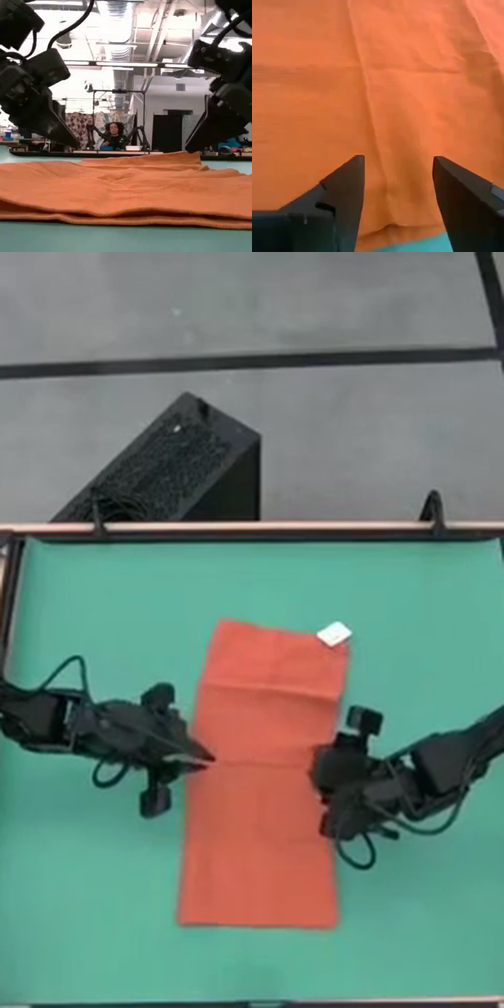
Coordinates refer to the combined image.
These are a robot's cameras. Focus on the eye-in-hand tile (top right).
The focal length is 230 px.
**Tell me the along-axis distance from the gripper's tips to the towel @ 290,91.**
Approximately 5.3 centimetres.

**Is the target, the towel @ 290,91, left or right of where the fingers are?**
Left.

